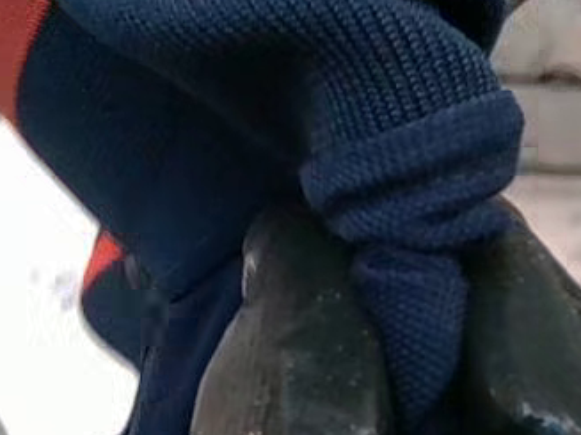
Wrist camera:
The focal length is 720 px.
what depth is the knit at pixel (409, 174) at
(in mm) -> 62 mm
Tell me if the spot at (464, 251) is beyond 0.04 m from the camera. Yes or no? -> Yes
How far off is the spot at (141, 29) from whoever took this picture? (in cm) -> 7.2 cm
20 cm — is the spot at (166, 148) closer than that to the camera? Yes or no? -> Yes
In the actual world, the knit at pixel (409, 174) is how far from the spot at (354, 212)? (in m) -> 0.006 m
